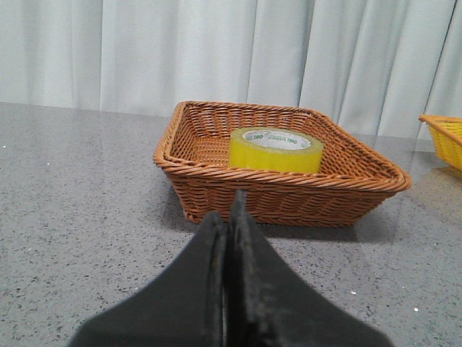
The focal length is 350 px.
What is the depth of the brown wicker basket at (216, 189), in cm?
33.6
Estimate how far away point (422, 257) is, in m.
0.324
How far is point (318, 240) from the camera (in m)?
0.336
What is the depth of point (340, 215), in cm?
34.6
